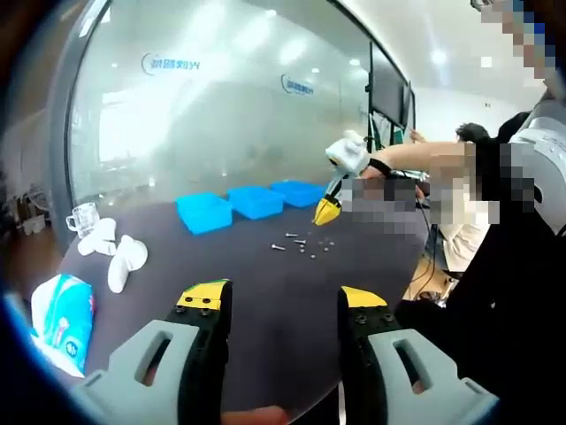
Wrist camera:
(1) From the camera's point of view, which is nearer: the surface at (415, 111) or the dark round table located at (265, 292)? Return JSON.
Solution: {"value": "dark round table located at (265, 292)"}
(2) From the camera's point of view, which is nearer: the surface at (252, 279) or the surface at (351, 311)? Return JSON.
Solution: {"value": "surface at (351, 311)"}
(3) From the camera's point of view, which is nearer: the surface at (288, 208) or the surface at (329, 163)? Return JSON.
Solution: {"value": "surface at (288, 208)"}
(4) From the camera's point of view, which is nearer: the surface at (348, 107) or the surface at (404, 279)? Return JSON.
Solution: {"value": "surface at (404, 279)"}
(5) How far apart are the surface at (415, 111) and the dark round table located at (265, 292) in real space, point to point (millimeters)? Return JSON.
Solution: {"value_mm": 3885}
